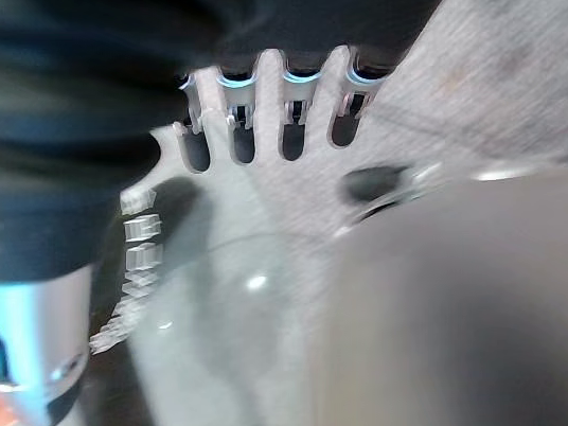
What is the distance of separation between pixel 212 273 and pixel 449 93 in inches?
21.47

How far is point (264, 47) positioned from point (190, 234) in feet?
2.09

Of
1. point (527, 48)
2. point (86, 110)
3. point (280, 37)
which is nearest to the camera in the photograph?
point (86, 110)

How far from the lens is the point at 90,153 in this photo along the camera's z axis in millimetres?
82

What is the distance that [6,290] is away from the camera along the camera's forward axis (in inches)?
4.07

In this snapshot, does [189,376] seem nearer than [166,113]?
No

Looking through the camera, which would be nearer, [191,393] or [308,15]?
[308,15]

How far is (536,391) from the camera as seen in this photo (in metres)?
0.14

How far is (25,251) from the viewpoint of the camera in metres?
0.10

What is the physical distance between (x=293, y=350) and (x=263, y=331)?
7.0 centimetres

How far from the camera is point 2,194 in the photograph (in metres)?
0.08

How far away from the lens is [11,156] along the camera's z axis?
7.2cm

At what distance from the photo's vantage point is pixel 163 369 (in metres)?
0.66

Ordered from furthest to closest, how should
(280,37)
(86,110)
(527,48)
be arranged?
1. (527,48)
2. (280,37)
3. (86,110)

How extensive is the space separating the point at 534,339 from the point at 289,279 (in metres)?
0.51

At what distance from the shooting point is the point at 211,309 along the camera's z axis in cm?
68.6

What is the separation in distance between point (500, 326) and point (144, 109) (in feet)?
0.58

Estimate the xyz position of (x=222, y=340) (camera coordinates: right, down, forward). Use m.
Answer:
(-0.131, 0.271, 0.687)

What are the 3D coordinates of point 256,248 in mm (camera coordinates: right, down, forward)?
(-54, 71, 661)

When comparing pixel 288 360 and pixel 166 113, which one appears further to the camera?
pixel 288 360

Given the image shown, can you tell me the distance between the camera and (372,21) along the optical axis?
76 mm

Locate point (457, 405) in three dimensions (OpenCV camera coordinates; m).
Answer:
(0.075, 0.084, 0.147)

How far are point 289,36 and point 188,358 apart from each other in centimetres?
74.1
